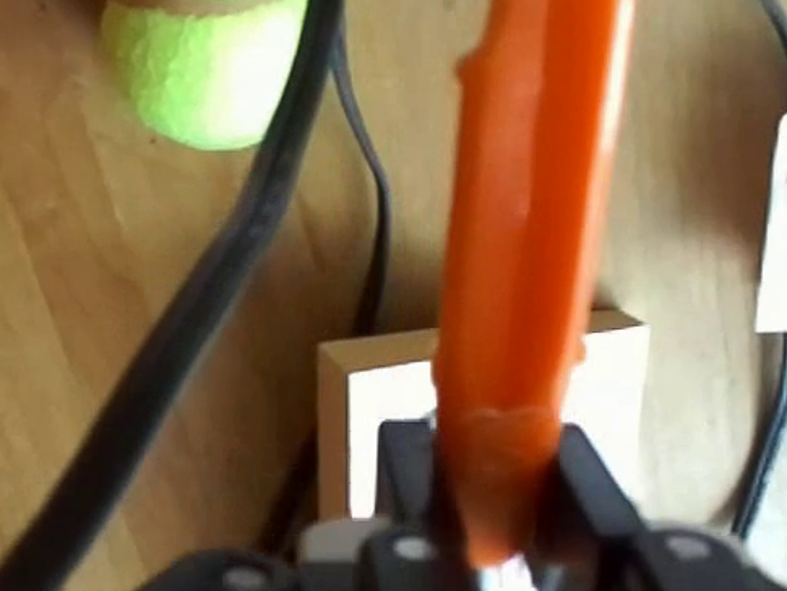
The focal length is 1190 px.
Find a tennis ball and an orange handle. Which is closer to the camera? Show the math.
Tennis ball: pixel (202, 15), depth ≈ 30.7 cm
Orange handle: pixel (541, 117), depth ≈ 13.2 cm
Comparison: 13.2 < 30.7
Closer to the camera: orange handle
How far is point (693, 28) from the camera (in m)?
0.358
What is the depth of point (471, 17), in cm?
36.1
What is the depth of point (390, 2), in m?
0.361
